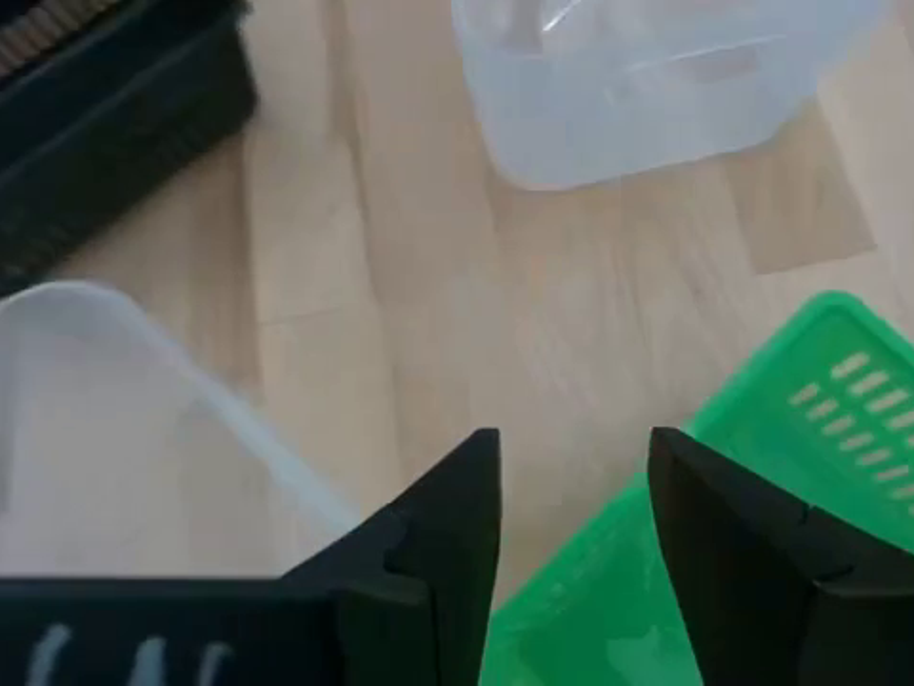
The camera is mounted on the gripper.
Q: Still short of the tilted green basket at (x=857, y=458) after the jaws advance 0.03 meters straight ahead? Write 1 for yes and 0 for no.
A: 1
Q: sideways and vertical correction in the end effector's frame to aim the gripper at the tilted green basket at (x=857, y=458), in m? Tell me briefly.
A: It's 0.094 meters right and 0.042 meters down.
